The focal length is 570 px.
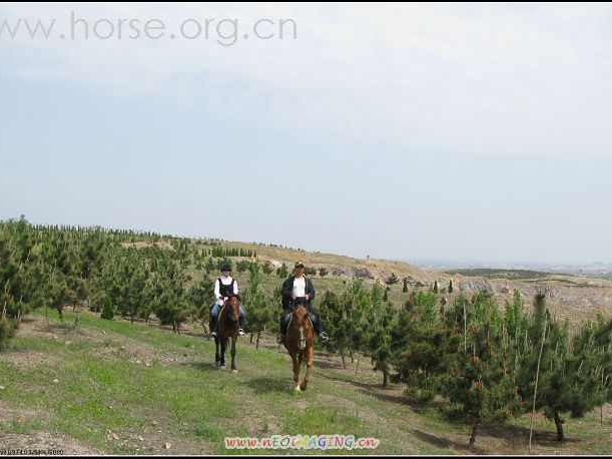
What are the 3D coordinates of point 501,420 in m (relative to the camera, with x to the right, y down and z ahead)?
(5.28, 5.16, 15.47)

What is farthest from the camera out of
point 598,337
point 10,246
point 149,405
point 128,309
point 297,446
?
point 128,309

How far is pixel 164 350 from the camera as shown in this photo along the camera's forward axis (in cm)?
2137

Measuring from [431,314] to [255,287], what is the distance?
1772 cm

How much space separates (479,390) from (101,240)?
18.6 meters

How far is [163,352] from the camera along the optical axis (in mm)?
20758

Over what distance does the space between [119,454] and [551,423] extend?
18531 millimetres

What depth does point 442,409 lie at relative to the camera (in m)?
16.0

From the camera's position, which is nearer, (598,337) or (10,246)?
(10,246)

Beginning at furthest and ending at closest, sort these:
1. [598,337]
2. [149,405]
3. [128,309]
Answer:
[128,309]
[598,337]
[149,405]

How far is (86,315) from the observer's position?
1438 inches

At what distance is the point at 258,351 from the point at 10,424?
761 inches

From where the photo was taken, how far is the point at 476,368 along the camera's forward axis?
14.8 meters

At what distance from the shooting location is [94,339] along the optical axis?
2101 cm

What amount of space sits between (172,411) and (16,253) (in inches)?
370

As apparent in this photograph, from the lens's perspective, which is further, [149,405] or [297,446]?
[149,405]

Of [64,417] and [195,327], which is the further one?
[195,327]

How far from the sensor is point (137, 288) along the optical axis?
40.2m

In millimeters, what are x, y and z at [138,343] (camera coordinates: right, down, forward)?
(-6371, 4329, 21737)

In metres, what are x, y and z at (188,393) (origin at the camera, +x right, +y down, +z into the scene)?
(-2.91, 4.06, 14.16)

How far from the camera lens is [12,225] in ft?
89.8

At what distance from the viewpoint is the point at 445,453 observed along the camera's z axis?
1405 centimetres

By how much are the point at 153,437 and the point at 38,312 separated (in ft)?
70.4
